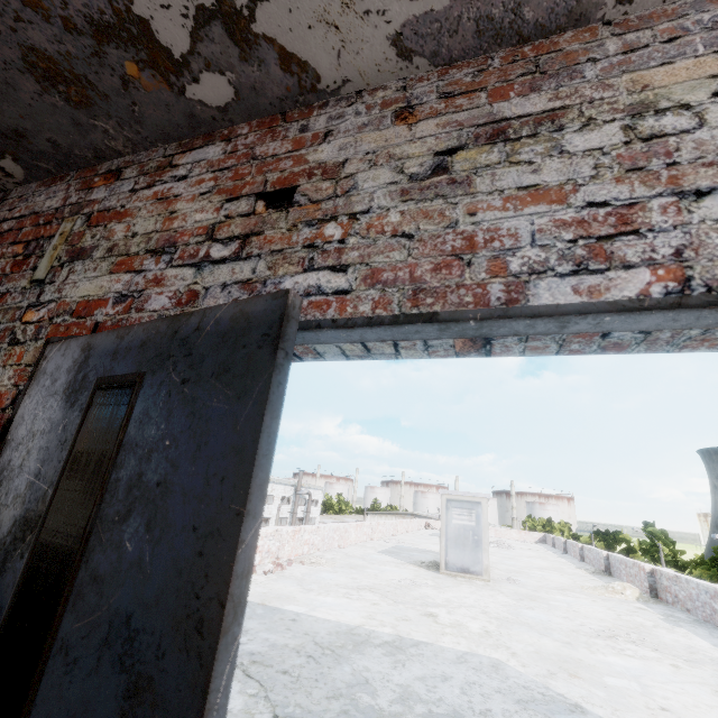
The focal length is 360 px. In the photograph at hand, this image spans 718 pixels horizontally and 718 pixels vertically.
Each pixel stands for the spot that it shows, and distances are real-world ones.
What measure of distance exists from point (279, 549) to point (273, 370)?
34.7ft

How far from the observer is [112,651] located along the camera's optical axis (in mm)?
668

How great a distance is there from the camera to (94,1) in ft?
3.96

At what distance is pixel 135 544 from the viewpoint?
74 cm

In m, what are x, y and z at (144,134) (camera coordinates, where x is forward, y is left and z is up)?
(1.66, 0.99, 1.04)

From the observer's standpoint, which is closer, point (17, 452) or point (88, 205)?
point (17, 452)

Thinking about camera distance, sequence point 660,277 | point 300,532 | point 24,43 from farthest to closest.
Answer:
point 300,532
point 24,43
point 660,277

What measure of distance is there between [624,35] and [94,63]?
1.85 metres

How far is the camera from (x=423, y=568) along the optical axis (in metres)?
11.1

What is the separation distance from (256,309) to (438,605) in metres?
8.13

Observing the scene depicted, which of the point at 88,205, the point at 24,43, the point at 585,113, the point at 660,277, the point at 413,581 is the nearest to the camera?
the point at 660,277

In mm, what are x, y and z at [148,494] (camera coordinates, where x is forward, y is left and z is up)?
(782, 458, -295)

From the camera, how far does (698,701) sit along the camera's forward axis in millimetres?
4129

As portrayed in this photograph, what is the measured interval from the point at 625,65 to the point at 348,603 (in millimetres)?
7672

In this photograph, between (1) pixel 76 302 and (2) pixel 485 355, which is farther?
(1) pixel 76 302

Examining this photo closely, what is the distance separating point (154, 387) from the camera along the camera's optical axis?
3.03 ft

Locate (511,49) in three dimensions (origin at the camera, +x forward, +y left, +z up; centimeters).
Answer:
(120, -51, 103)

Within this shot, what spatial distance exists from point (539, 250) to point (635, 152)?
0.36 meters

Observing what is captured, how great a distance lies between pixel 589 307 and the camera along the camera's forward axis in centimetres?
79

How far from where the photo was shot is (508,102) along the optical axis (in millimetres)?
1113

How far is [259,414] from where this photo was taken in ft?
2.34

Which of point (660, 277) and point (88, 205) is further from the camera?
point (88, 205)

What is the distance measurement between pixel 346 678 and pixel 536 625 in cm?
448
